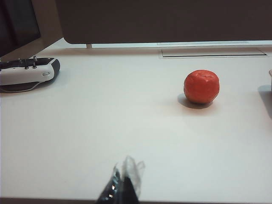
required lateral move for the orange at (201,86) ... right
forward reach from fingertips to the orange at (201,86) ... 0.292 m
